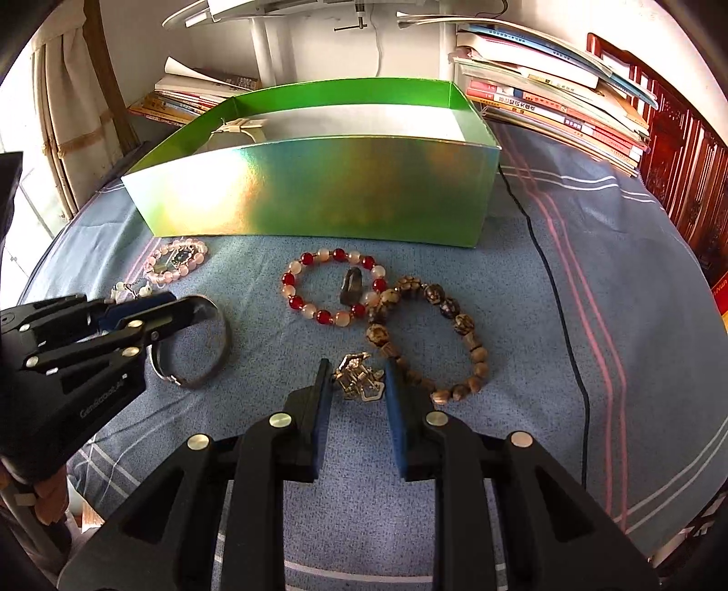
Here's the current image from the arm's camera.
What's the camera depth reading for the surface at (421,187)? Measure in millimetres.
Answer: 140 mm.
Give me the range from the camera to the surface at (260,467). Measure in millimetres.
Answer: 56 mm.
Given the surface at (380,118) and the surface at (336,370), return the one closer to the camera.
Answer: The surface at (336,370).
